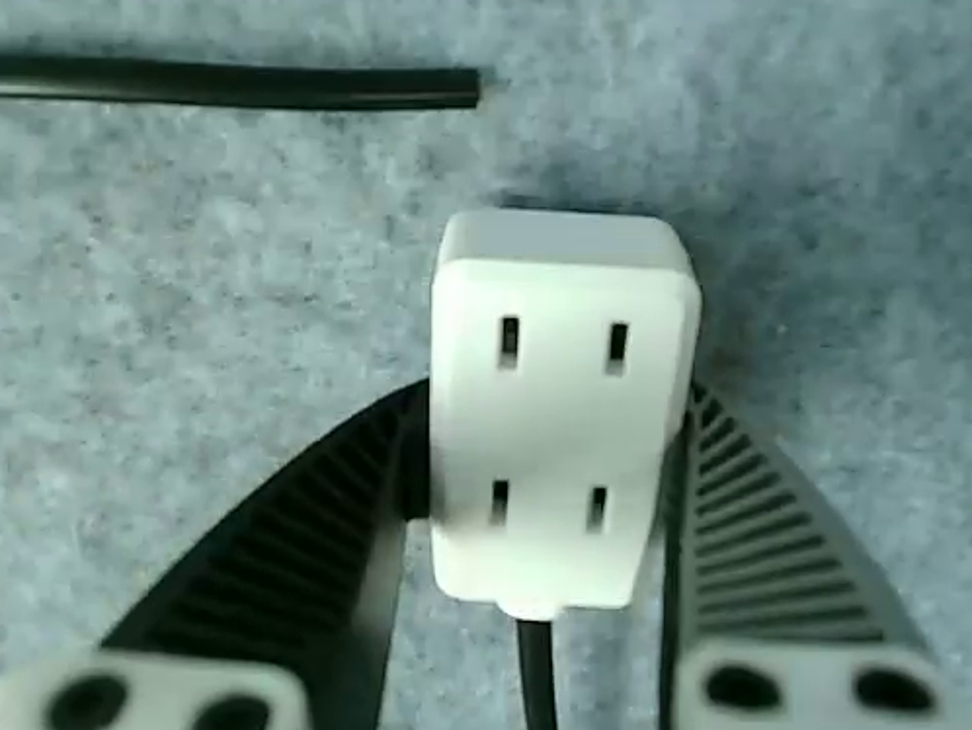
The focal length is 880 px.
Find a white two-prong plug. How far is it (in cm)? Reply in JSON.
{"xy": [567, 313], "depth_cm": 10.2}
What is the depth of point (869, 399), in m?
0.137
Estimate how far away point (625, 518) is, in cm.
11.6
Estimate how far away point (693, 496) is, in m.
0.100
